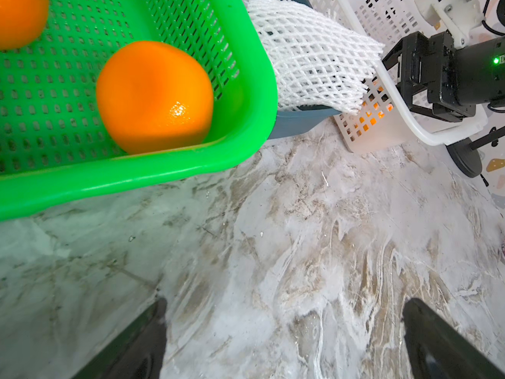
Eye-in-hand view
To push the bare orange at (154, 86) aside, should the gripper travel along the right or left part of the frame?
Left

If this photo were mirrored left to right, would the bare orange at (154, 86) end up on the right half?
Yes

